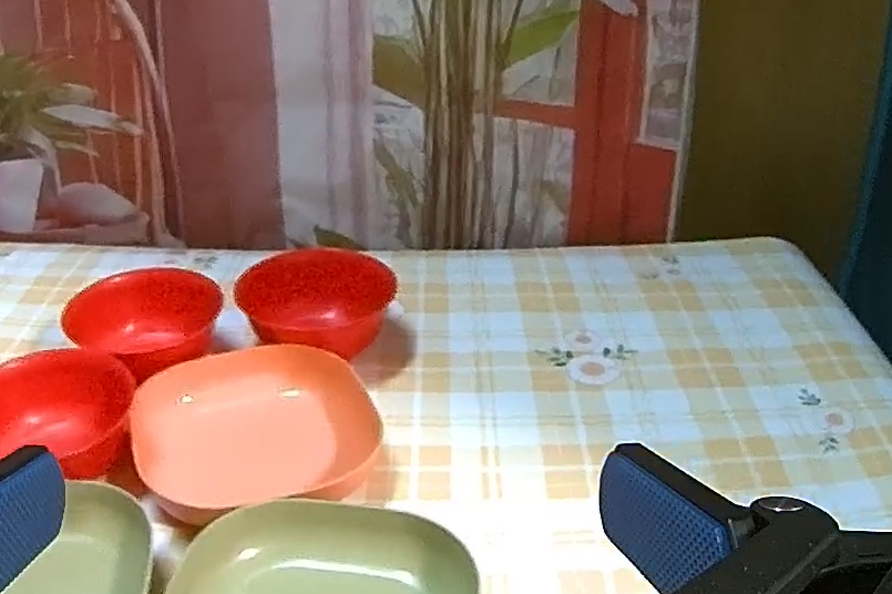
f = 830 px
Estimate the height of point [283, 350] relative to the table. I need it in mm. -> 31 mm
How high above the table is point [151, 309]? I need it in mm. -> 25 mm
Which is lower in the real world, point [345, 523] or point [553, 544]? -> Point [553, 544]
